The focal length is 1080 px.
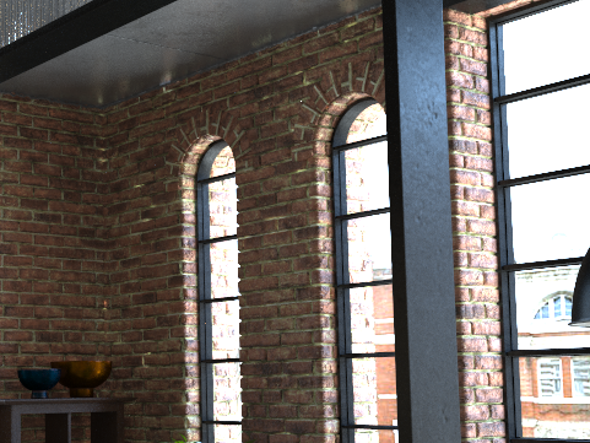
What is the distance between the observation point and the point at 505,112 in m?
4.68

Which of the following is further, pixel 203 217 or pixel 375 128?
pixel 203 217

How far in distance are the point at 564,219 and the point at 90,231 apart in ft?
8.66

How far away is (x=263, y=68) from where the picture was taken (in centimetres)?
527

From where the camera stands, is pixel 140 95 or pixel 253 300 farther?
pixel 140 95

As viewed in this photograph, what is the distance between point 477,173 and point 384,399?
3.37 feet

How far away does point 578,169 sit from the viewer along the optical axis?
14.4 ft

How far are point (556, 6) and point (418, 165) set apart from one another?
157 inches

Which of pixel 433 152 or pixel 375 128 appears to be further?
pixel 375 128

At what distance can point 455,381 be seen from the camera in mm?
764

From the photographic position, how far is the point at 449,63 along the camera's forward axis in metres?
4.53

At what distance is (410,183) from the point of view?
29.8 inches

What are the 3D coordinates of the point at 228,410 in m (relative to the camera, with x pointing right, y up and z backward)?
(-0.32, -0.95, -5.44)

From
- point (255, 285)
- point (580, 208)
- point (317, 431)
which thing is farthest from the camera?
point (255, 285)

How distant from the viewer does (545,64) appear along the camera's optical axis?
4.58 metres

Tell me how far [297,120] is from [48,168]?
1.55 meters

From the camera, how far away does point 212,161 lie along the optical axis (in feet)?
18.6

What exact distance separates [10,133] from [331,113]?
1810 millimetres

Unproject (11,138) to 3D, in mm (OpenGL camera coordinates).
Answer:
(-1510, 459, -5700)

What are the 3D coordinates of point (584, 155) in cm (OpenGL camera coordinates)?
(106, 24, -443)

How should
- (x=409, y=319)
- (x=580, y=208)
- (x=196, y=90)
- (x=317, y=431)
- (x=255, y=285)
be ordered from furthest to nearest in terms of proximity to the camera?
(x=196, y=90) > (x=255, y=285) > (x=317, y=431) > (x=580, y=208) > (x=409, y=319)

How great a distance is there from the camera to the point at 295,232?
5.03 meters

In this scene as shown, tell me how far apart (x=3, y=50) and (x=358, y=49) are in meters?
3.82
